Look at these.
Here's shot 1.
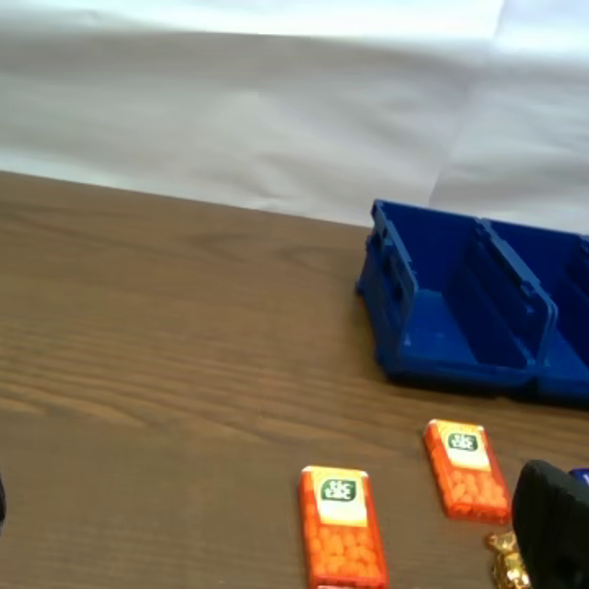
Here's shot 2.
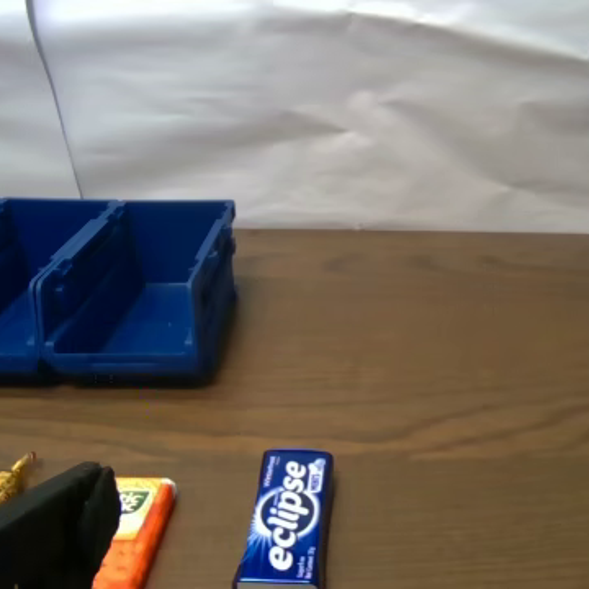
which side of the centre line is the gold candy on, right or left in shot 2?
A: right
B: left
B

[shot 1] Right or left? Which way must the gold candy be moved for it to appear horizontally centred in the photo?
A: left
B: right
A

